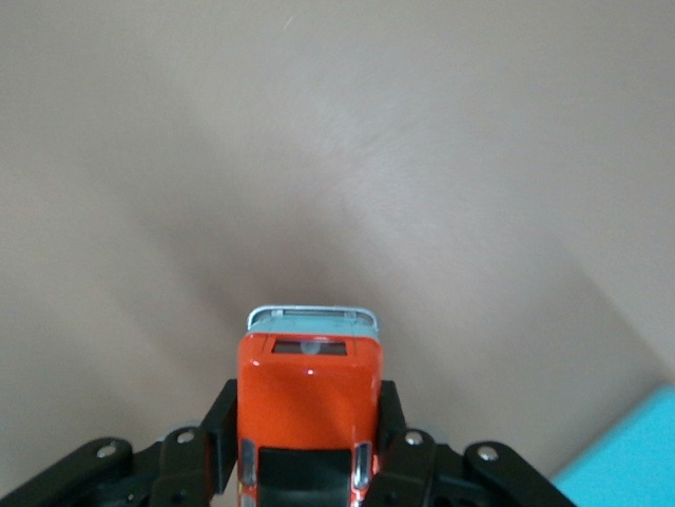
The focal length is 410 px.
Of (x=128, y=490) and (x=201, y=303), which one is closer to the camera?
(x=128, y=490)

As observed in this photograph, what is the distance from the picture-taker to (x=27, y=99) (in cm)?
24.8

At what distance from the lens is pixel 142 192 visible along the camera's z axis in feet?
0.834

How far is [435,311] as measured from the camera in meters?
0.263

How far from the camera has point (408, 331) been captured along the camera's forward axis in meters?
0.264

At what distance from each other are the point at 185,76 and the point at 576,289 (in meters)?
0.279

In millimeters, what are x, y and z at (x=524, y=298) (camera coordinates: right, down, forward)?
(119, 28, 261)

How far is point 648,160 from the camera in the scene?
25.1 centimetres

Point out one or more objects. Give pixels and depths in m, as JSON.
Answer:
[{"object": "bus", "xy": [308, 407], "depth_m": 0.121}, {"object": "blue box", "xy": [634, 454], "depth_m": 0.270}]

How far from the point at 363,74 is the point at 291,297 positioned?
144 mm

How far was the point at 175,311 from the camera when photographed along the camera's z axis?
263 millimetres

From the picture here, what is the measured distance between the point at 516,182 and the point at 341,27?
0.142 meters

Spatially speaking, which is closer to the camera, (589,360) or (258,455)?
(258,455)

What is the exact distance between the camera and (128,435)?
0.273 meters

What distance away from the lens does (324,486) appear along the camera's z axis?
12.3 centimetres

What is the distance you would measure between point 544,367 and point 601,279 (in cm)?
6.7

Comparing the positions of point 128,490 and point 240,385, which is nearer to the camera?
point 128,490

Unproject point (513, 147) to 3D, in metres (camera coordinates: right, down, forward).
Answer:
(0.107, -0.066, 0.251)
